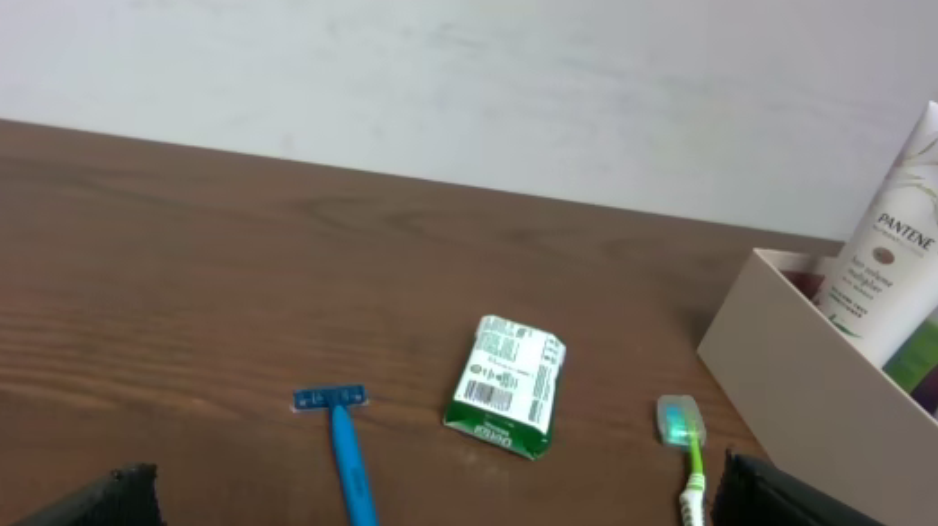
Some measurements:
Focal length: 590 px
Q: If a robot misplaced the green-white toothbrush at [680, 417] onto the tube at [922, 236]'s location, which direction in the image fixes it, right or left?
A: left
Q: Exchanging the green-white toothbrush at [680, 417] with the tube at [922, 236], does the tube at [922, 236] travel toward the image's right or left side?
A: left
